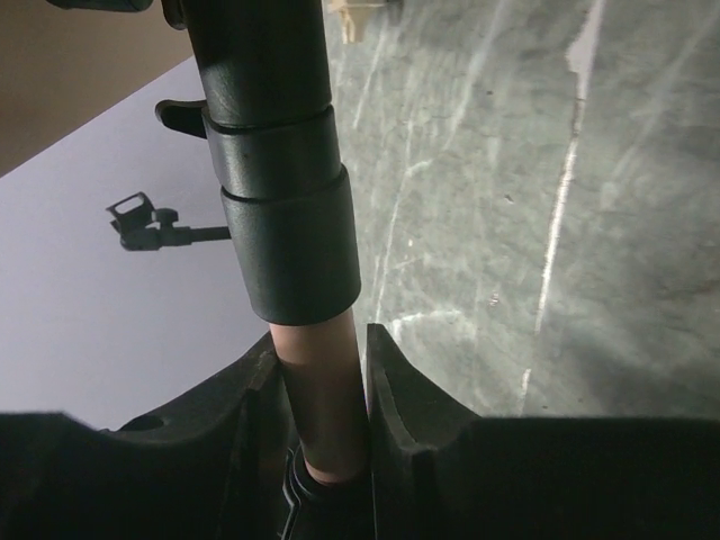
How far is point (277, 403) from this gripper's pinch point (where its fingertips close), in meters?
0.046

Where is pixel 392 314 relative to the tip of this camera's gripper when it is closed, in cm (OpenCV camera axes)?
(2.9, 0.9, 14.4)

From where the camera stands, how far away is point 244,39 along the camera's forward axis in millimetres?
75

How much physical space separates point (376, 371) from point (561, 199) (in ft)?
0.272

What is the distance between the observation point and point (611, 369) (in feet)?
0.440

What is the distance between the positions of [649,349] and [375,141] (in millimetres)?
197

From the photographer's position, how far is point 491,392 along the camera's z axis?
19.6cm

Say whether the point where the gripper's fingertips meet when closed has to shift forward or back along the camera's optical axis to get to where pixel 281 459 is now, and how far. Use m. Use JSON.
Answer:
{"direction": "back", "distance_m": 0.036}

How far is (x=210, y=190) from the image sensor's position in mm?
643

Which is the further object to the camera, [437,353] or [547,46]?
[437,353]

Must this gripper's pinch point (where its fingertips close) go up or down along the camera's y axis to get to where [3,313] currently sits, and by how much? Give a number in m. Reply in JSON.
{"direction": "down", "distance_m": 0.039}

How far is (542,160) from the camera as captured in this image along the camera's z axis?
0.149 m

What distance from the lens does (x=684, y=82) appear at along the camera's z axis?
10.4cm

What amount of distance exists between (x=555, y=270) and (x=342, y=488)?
89 mm

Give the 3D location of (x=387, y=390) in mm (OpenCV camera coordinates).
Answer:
(5, 22, 89)

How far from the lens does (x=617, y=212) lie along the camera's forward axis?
0.412 feet

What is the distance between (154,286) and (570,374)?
2.059 ft

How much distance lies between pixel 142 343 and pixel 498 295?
0.643 m

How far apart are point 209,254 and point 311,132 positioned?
62.7cm

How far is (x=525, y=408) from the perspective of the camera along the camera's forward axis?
0.572 feet

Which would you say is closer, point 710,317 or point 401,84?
point 710,317

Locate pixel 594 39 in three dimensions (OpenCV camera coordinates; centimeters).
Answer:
(6.0, -5.9, 12.4)

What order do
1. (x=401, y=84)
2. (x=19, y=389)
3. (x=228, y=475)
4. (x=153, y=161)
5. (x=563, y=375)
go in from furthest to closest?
(x=19, y=389)
(x=153, y=161)
(x=401, y=84)
(x=563, y=375)
(x=228, y=475)

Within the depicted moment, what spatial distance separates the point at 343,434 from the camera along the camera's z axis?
0.116 meters

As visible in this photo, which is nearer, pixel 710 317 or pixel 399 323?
pixel 710 317

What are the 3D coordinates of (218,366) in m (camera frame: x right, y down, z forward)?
(-0.221, 0.150, 0.758)

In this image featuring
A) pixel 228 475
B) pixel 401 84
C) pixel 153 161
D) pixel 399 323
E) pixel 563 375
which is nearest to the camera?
pixel 228 475
